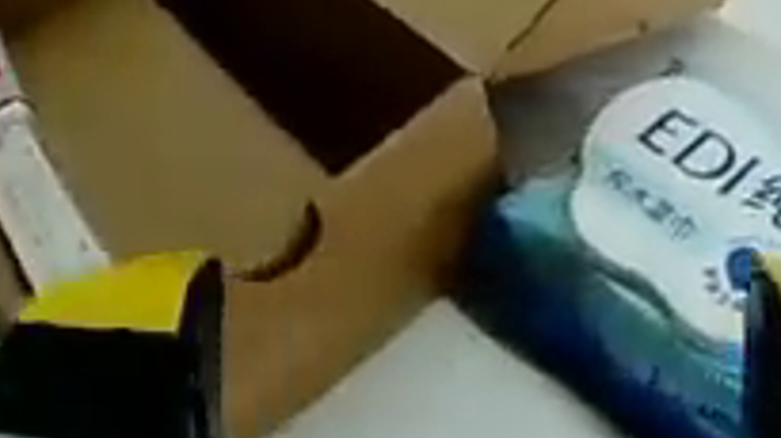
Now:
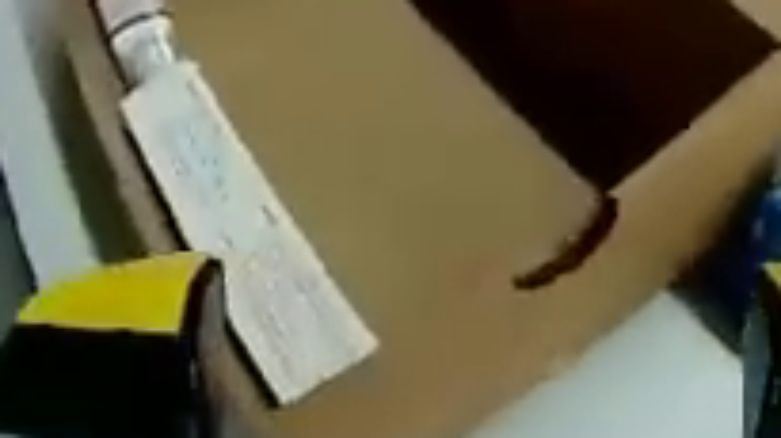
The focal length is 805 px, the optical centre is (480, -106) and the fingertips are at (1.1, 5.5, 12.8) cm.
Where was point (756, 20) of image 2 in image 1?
[449, 54]
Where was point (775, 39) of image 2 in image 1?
[462, 69]
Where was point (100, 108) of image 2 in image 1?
out of view
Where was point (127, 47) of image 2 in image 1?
out of view
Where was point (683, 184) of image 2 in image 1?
[382, 198]
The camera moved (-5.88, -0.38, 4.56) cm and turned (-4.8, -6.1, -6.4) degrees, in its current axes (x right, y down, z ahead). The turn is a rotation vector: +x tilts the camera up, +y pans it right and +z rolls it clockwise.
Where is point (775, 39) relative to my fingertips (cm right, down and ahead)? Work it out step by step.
Match in image 1: (462, 69)
Lens distortion: too large to triangulate
Depth ≈ 19.2 cm
Right of the camera ≈ 7.5 cm
Down from the camera ≈ 3.7 cm
From the fingertips = (right, down, depth) − fingertips = (7.5, 3.7, 19.2) − (1.1, 5.5, 12.8) = (6.4, -1.8, 6.4) cm
Would the fingertips close on that exact spot? no
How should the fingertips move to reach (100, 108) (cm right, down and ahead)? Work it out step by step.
Match in image 1: out of view, so can't triangulate
Depth ≈ 21.4 cm
Right of the camera ≈ -11.3 cm
Down from the camera ≈ 6.3 cm
From the fingertips = (right, down, depth) − fingertips = (-11.3, 6.3, 21.4) − (1.1, 5.5, 12.8) = (-12.4, 0.8, 8.6) cm
Would the fingertips close on that exact spot? no
